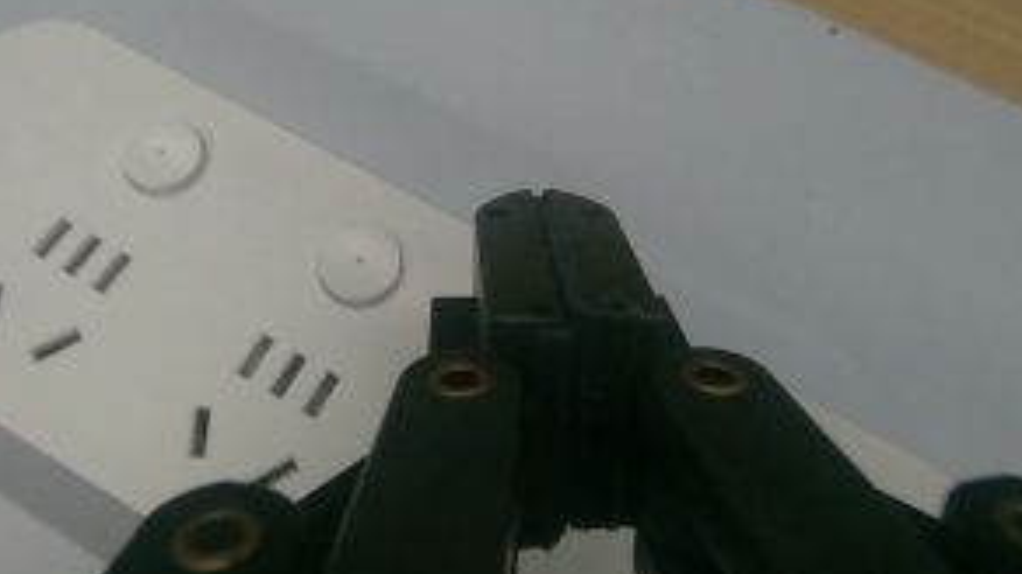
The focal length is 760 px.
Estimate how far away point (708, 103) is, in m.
0.194
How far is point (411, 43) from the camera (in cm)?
19.4
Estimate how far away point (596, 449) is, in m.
0.077
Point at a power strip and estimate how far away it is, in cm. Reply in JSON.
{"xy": [103, 250], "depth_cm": 12.9}
